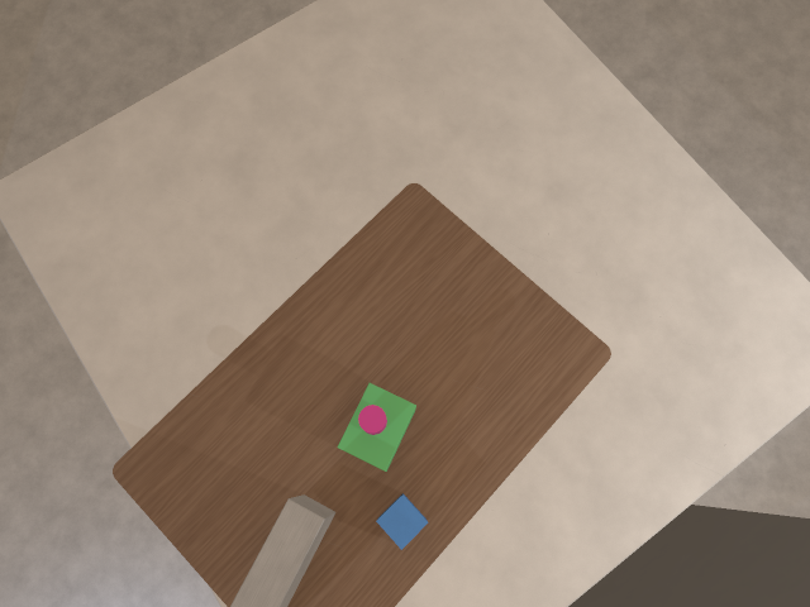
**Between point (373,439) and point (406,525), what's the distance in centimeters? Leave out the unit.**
8.8

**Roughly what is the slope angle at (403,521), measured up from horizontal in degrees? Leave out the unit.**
0

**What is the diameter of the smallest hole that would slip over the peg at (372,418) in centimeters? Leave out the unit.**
2.6

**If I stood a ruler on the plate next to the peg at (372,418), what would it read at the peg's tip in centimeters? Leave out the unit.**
2.7

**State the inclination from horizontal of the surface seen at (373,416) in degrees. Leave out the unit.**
0

